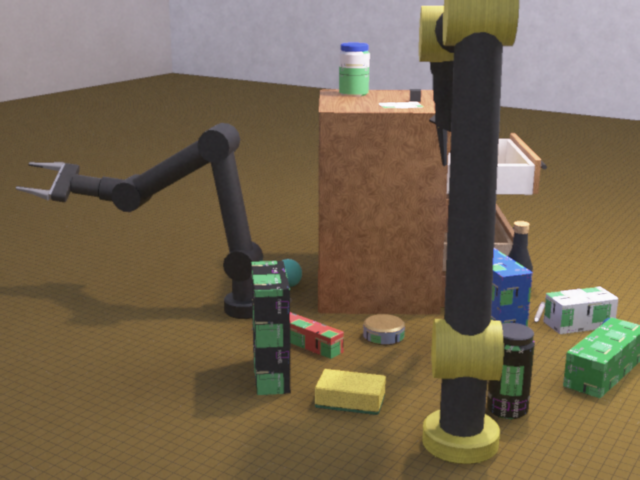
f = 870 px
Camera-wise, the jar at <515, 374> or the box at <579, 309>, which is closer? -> the jar
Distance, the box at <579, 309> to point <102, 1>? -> 3.92 m
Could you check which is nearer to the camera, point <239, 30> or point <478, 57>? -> point <478, 57>
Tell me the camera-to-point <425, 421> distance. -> 1.42 m
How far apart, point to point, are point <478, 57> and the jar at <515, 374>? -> 0.54 m
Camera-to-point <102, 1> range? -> 4.95 m
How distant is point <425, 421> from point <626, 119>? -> 3.10 m
